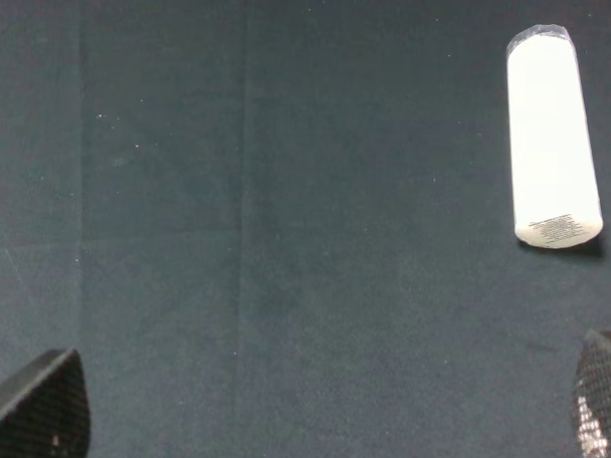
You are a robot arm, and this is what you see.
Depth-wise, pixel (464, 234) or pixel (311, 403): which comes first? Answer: pixel (311, 403)
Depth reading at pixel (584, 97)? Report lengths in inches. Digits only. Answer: 18.9
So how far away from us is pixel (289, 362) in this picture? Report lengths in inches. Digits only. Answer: 14.7
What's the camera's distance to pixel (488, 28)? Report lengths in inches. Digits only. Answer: 20.5
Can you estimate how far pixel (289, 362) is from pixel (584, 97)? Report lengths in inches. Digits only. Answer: 12.2
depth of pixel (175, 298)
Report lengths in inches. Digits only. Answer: 15.5
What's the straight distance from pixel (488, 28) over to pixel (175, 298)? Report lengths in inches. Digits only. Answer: 13.6
